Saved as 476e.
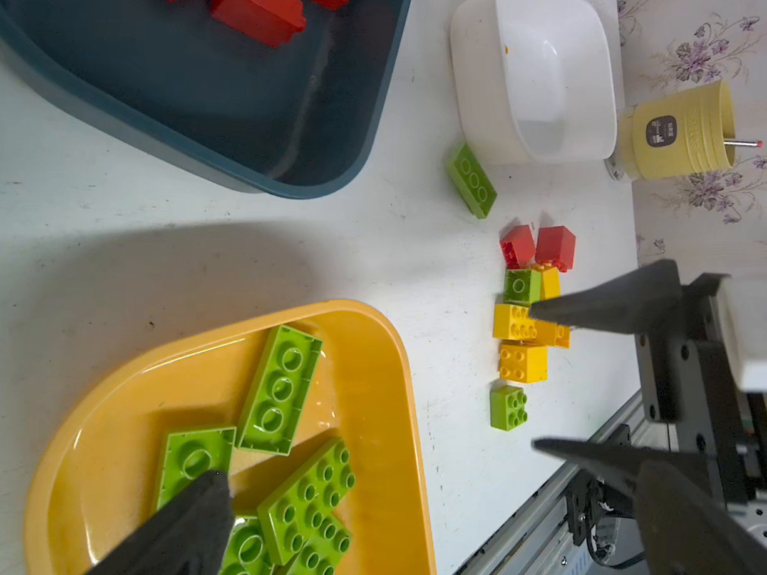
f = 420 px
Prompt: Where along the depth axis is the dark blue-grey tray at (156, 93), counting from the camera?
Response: 21.5 cm

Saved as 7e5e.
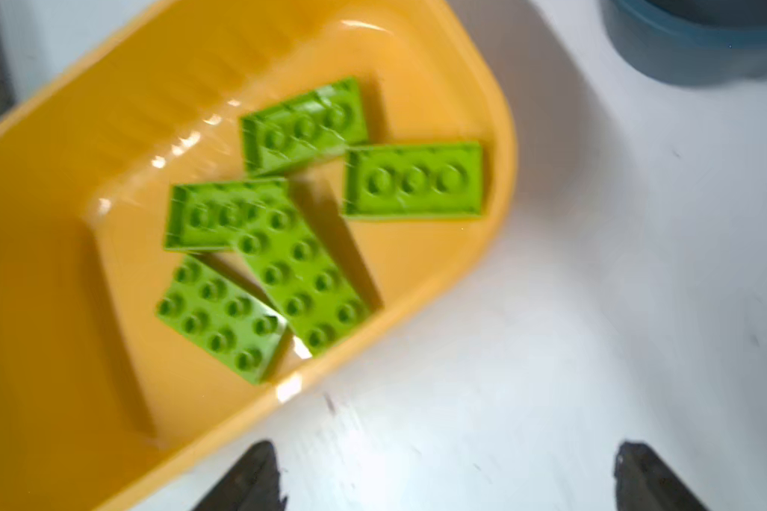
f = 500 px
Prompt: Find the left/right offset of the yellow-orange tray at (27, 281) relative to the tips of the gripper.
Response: 20.1 cm left

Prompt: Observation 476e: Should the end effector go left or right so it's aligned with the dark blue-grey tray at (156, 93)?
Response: left

